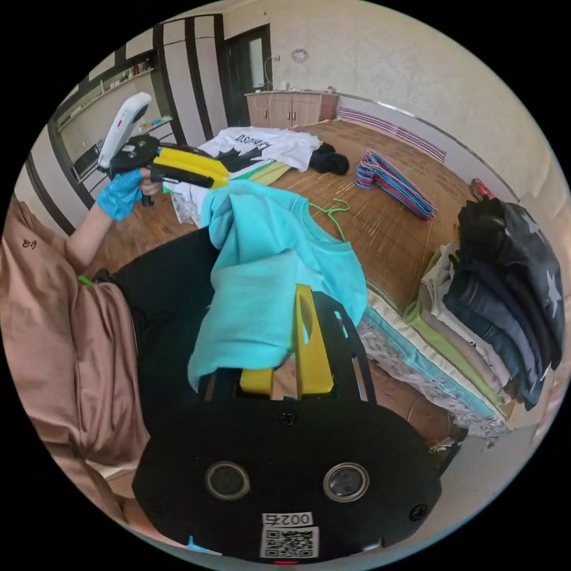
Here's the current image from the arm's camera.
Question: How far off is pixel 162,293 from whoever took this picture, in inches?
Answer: 13.6 in

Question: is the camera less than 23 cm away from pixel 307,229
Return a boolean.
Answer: false

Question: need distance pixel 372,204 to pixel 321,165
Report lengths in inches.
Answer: 12.2 in

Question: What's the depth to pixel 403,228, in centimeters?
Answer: 52.2 cm

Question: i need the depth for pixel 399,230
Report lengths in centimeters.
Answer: 51.4 cm

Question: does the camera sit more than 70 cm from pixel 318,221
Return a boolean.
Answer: false

